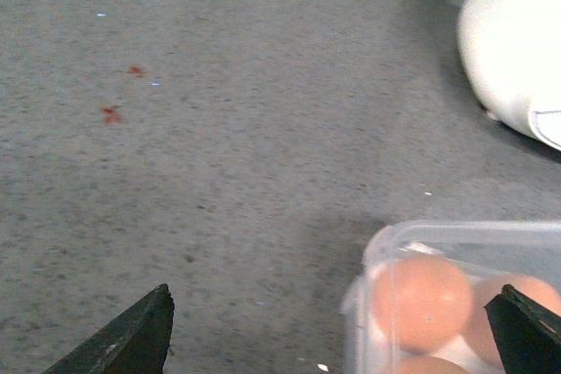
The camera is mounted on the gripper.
Operator: i need the depth for the white appliance
Use cm. No need to be exact.
Robot: 28 cm.
Operator: The white appliance — how much sideways and how much up or down to line up? Use cm. No need to be exact.
Robot: Shift it 16 cm to the right and 5 cm up.
